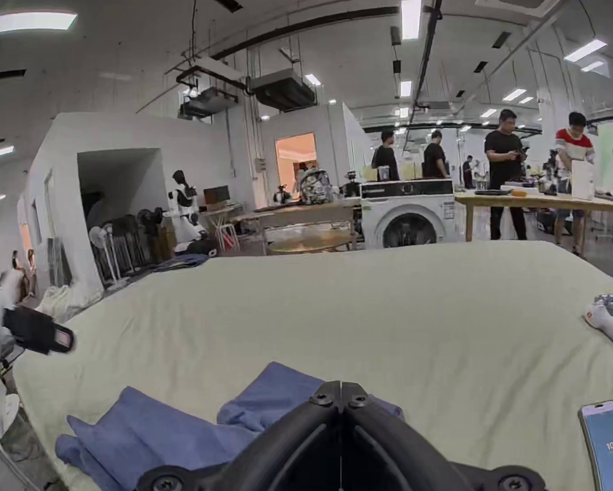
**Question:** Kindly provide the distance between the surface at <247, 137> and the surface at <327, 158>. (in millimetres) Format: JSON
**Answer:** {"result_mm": 2169}

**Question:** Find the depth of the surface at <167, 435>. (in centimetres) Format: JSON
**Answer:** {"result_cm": 26.9}

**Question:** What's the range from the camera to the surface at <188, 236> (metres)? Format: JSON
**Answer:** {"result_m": 4.063}

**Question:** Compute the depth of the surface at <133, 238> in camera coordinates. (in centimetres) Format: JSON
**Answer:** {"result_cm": 439.1}

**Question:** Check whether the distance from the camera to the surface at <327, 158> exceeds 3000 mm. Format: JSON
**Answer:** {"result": true}

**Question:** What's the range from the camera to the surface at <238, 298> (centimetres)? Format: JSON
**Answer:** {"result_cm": 76.0}

